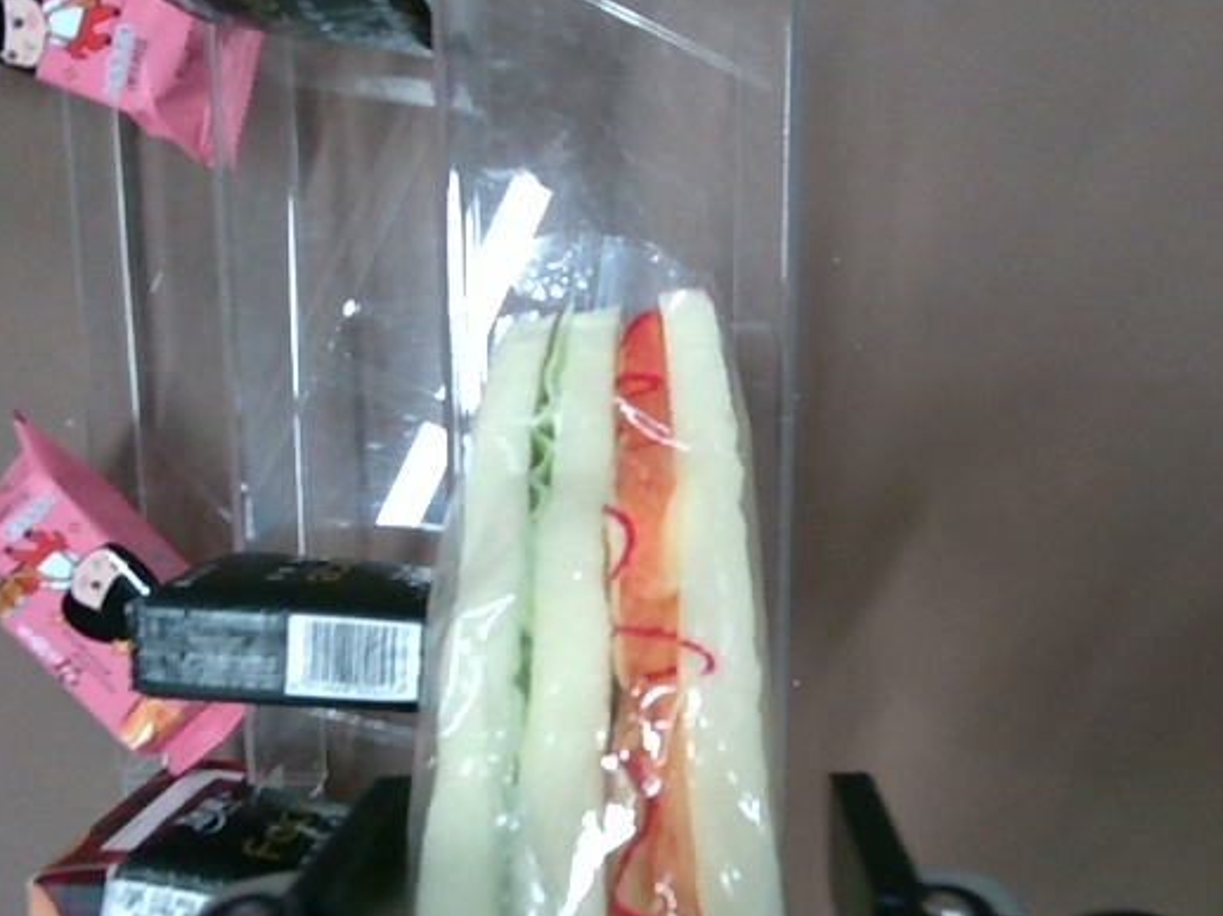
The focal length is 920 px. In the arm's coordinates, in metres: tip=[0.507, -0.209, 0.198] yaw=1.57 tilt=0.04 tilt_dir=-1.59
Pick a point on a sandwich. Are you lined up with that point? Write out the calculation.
Sandwich: pixel (599, 912)
Going straight down, the gripper lands at: (629, 799)
Error right in the image ≈ 0.000 m
Error up in the image ≈ 0.001 m
Image right, in the arm's axes = (cos(yaw), sin(yaw)) = (cos(1.57), sin(1.57)) = (0.001, 1.000)
Image up, in the arm's axes = (-sin(yaw), cos(yaw)) = (-1.000, 0.001)
Move = error right · image right + error up · image up = 0.000 · (0.001, 1.000) + 0.001 · (-1.000, 0.001) = (-0.001, 0.000) m
Goal = tip + move = (0.507, -0.209) + (-0.001, 0.000) = (0.506, -0.209) m
Length of the move = √((-0.001)² + 0.000²) = 0.001 m
Lined up (within 0.02 m)? 0.001 < 0.02, so yes
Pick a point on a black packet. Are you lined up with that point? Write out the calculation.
Black packet: pixel (268, 628)
Going straight down, the gripper lands at: (629, 799)
Error right in the image ≈ -0.093 m
Error up in the image ≈ 0.012 m
Image right, in the arm's axes = (cos(yaw), sin(yaw)) = (cos(1.57), sin(1.57)) = (0.001, 1.000)
Image up, in the arm's axes = (-sin(yaw), cos(yaw)) = (-1.000, 0.001)
Move = error right · image right + error up · image up = -0.093 · (0.001, 1.000) + 0.012 · (-1.000, 0.001) = (-0.012, -0.093) m
Goal = tip + move = (0.507, -0.209) + (-0.012, -0.093) = (0.495, -0.302) m
Length of the move = √((-0.012)² + (-0.093)²) = 0.094 m
Lined up (within 0.02 m)? 0.094 ≥ 0.02, so no
